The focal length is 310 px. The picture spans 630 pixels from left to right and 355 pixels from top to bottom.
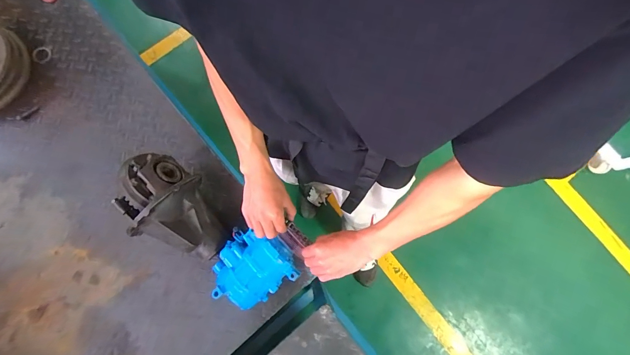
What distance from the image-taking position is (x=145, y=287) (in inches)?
31.61

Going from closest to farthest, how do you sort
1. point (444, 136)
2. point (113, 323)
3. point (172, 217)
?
point (444, 136)
point (172, 217)
point (113, 323)

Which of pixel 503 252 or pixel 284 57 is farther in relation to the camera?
pixel 503 252

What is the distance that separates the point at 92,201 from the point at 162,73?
1.05m

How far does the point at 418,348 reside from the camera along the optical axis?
143.3 cm

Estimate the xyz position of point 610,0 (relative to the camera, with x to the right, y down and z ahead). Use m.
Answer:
(0.161, -0.097, 0.167)

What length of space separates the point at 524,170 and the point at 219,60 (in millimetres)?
353

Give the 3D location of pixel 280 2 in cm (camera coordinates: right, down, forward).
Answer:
(-3.1, -15.7, 27.4)

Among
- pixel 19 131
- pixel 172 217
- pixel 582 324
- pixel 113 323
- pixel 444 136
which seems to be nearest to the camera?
pixel 444 136

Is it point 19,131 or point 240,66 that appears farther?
point 19,131

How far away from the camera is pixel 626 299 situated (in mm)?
1501

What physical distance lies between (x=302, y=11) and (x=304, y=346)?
747 millimetres

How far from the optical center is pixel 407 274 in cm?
152.3

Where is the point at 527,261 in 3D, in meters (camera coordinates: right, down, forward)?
(1.085, 0.426, 1.562)

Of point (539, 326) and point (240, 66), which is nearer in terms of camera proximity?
point (240, 66)

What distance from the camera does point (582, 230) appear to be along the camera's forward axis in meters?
1.56

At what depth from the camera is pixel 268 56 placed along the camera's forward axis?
0.33 metres

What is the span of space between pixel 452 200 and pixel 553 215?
5.215 feet

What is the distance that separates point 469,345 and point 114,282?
1512 millimetres

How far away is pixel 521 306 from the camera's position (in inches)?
59.69

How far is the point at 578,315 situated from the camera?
4.927ft

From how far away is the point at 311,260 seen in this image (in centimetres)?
56.8

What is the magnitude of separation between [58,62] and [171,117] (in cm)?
40.9
